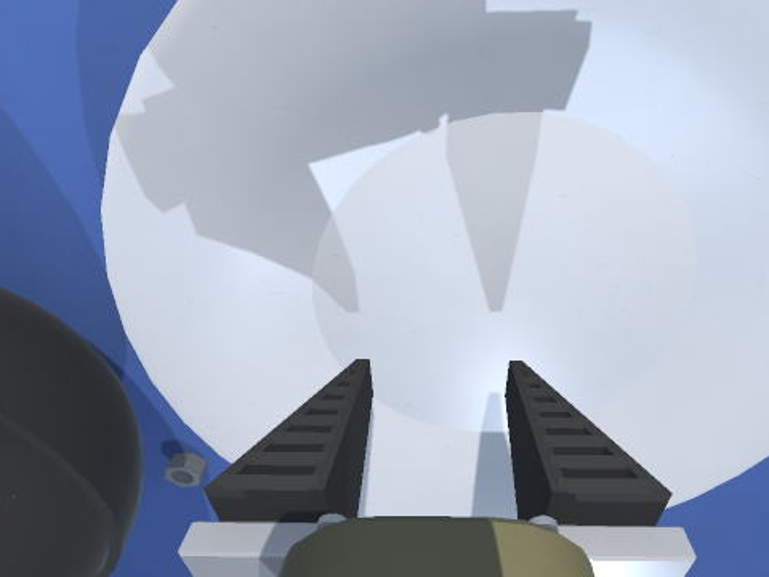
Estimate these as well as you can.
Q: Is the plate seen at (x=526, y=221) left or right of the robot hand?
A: Easy: right.
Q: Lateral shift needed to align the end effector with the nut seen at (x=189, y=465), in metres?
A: Maybe 0.099 m left.
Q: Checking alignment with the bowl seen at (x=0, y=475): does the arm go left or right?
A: For the bowl seen at (x=0, y=475), it's left.
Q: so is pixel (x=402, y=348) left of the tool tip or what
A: yes
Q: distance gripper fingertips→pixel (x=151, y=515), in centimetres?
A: The fingertips are 17.3 cm from pixel (x=151, y=515).
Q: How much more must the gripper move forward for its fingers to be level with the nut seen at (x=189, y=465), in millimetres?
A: The nut seen at (x=189, y=465) is 14 mm ahead.
